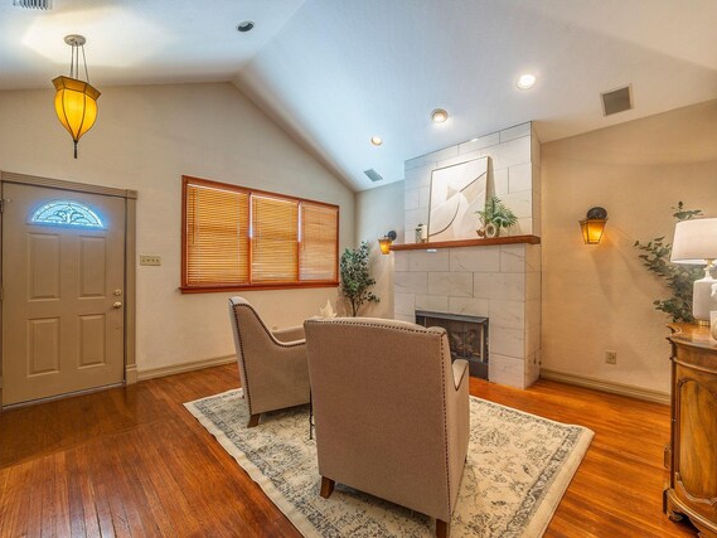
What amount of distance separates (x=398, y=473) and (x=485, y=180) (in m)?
3.39

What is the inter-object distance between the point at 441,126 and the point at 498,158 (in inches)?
30.9

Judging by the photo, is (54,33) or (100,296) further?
(100,296)

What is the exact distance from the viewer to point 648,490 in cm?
195

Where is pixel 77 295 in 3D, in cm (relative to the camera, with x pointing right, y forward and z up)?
(-286, 315, -27)

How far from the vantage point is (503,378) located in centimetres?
365

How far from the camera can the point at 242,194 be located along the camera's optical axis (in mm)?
4455

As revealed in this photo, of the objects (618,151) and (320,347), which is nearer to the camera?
(320,347)

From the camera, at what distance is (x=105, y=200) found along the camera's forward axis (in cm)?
329

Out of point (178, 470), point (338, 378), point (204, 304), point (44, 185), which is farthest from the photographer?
point (204, 304)

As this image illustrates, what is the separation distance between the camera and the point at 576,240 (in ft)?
12.0

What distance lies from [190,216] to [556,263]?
442cm

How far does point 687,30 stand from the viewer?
8.36 feet

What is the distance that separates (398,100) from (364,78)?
47 centimetres

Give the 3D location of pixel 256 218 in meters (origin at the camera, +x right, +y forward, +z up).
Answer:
(-1.49, 4.62, 0.73)

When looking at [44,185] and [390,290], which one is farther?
[390,290]

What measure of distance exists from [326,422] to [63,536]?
1.36 m

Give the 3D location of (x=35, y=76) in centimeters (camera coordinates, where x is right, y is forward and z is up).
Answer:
(-279, 266, 166)

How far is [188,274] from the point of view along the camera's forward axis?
395cm

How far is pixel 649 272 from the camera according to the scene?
3.25 metres

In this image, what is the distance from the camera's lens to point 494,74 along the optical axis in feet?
10.7

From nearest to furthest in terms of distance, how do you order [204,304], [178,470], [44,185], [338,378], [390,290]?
1. [338,378]
2. [178,470]
3. [44,185]
4. [204,304]
5. [390,290]

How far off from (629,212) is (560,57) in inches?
65.1
